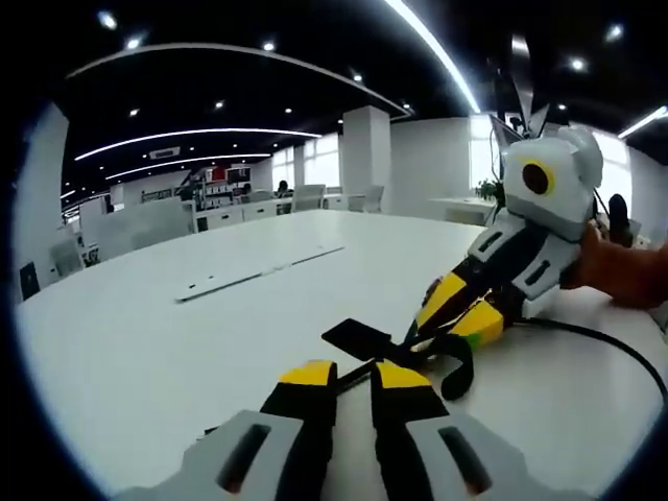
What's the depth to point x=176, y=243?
21.5 inches, roughly.
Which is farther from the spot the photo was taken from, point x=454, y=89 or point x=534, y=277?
I'd go with point x=454, y=89.
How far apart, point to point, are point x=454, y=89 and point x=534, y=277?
About 170.5 inches apart.
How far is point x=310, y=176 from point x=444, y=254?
240.0 inches or so.
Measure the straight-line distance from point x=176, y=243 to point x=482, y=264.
The distance is about 30.0 inches.
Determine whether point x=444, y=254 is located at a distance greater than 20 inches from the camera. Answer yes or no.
no
